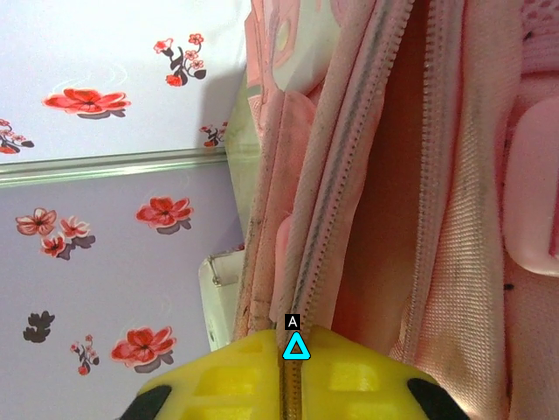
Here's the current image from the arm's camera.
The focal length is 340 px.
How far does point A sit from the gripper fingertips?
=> 17 mm
